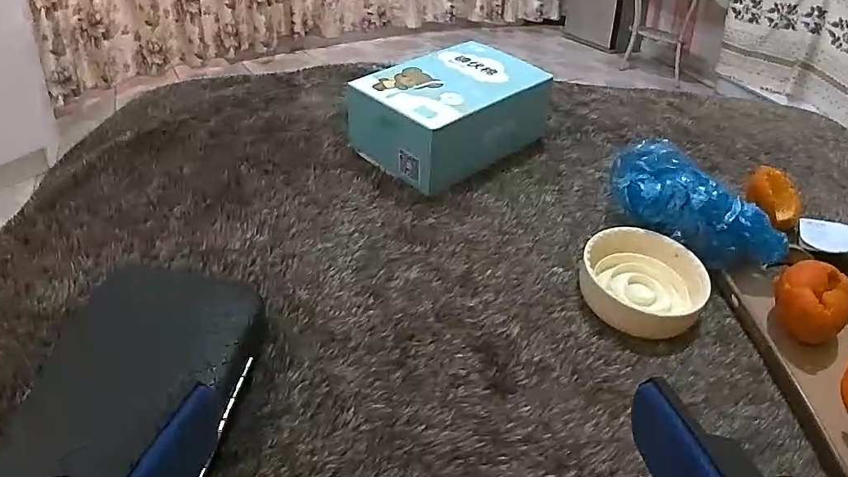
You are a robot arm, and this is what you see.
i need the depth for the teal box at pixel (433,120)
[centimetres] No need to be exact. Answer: around 25 centimetres
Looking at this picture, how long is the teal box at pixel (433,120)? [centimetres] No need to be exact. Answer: around 13 centimetres
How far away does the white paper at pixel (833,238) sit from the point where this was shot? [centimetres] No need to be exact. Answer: around 23 centimetres
